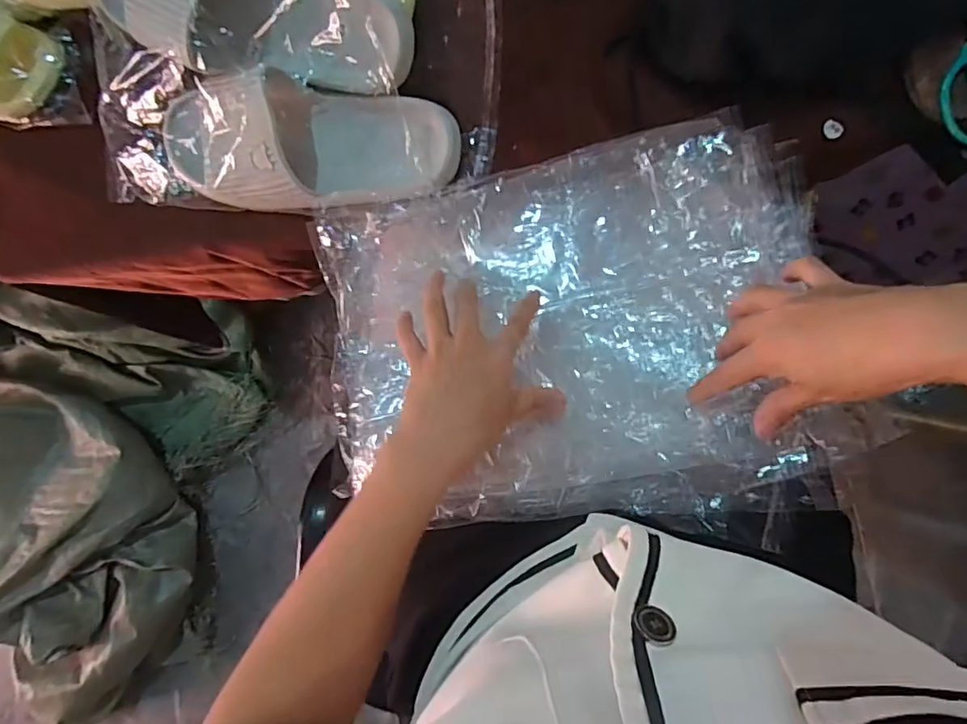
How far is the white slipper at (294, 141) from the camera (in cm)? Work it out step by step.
Opposite edges: (162, 128), (459, 164)
Physical size across the line of sight ≈ 26.9 cm
Size in the image = √((459 − 162)² + (164 − 128)²) = 299 px
Focal length ≈ 560 px
Depth = focal length × physical size ÷ size in the image = 560 × 26.9 ÷ 299 = 50.4 cm
